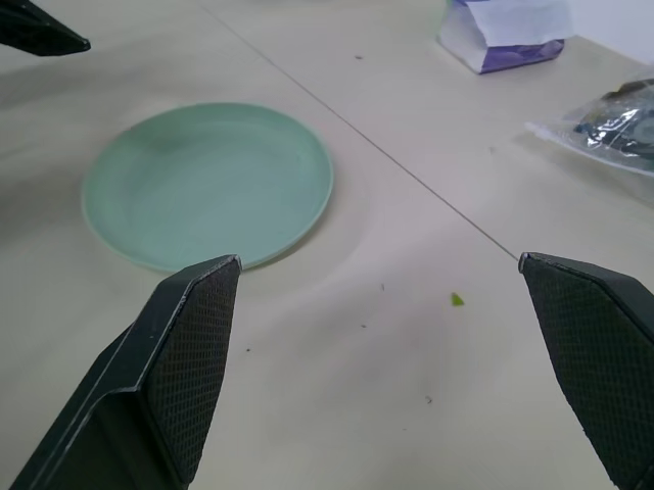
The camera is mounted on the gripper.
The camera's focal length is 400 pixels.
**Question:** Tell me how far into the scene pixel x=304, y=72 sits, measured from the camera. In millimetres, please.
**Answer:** 479 mm

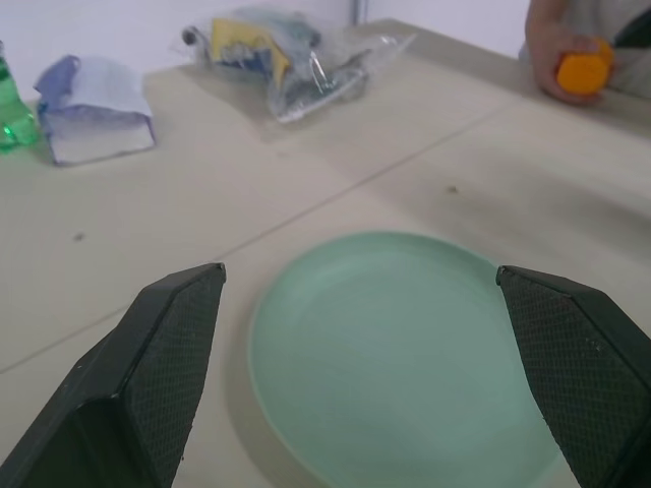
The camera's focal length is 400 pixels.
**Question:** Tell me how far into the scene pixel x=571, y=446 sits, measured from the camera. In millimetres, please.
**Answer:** 73 mm

